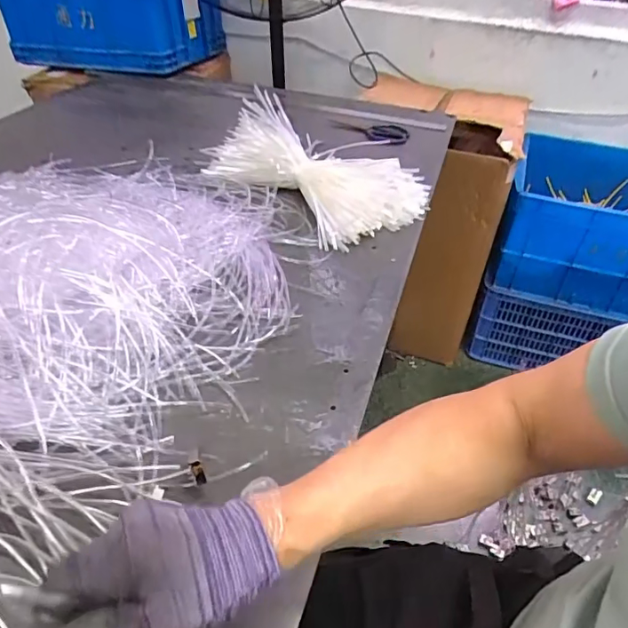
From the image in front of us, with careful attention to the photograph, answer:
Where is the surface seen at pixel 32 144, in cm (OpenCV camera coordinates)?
(-72.6, -43.7, 137.0)

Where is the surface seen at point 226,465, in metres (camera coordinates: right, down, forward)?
(-0.090, 0.159, 0.534)

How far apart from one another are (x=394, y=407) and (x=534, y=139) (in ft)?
2.886

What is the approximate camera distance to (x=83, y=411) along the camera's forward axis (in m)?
0.532

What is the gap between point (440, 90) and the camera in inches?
59.68

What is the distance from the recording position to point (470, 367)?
5.434ft

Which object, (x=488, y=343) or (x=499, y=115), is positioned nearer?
(x=499, y=115)

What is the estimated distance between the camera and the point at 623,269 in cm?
130.1

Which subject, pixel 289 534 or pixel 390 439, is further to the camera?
pixel 390 439

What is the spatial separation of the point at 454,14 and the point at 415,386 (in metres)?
1.084

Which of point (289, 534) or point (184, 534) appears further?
point (289, 534)

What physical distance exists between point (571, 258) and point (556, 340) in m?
0.296

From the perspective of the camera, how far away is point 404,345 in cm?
162.3

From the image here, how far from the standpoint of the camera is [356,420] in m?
0.570

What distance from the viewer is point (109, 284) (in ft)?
1.963

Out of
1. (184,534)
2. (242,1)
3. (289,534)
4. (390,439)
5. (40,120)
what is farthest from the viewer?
(242,1)

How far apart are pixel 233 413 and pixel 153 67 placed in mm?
1242

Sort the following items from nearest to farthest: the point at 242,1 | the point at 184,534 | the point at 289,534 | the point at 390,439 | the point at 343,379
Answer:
the point at 184,534 < the point at 289,534 < the point at 390,439 < the point at 343,379 < the point at 242,1

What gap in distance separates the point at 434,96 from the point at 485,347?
2.564 feet

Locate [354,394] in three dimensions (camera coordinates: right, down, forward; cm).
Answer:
(5.1, 10.0, 62.2)

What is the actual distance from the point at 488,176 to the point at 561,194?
1.607 ft

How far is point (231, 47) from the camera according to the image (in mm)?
1727

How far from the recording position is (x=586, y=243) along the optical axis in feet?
4.304
